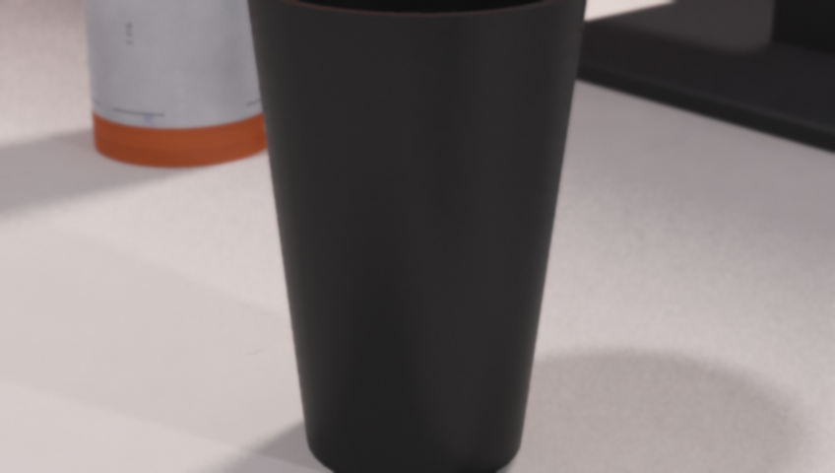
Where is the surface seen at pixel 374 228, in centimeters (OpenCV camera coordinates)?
(-0.9, -0.2, 31.9)

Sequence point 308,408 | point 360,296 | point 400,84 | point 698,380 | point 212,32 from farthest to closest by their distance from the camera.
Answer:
point 212,32
point 698,380
point 308,408
point 360,296
point 400,84

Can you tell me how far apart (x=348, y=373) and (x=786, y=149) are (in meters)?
0.29

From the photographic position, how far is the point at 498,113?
31.0 cm

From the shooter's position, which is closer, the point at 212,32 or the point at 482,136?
the point at 482,136

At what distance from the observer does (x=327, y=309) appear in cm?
33.4

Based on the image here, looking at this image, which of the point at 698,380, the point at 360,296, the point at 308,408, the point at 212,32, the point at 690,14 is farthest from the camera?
the point at 690,14

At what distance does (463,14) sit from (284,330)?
0.497 ft

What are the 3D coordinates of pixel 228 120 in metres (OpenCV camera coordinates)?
(-0.068, -0.041, 0.555)

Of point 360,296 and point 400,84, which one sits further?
point 360,296

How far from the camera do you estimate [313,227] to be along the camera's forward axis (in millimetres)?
327

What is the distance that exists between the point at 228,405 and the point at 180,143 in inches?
7.33

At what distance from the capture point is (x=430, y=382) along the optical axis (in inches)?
13.17

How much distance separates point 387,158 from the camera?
0.31m

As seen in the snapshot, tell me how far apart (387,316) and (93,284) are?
156mm

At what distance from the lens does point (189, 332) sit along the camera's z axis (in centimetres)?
42.5

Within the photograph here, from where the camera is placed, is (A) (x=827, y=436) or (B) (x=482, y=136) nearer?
(B) (x=482, y=136)

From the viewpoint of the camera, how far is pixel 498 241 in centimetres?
32.5

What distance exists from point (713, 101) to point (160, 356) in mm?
285

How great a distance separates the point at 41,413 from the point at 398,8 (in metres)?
0.13

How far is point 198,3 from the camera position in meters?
0.54

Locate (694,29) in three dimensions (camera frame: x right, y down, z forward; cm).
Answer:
(12.8, -9.5, 71.3)

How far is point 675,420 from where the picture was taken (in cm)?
37.9
